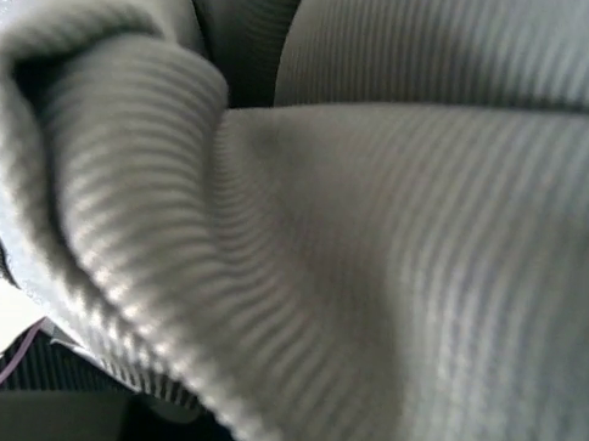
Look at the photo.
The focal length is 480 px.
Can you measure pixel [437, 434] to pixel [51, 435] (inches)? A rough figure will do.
1 in.

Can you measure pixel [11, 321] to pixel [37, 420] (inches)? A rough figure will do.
24 in.

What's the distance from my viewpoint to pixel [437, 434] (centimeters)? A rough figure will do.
3 cm.

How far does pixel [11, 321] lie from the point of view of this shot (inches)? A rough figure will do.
21 in.

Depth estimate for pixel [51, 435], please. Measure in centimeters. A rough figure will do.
3 cm.

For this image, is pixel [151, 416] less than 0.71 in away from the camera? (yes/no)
No.

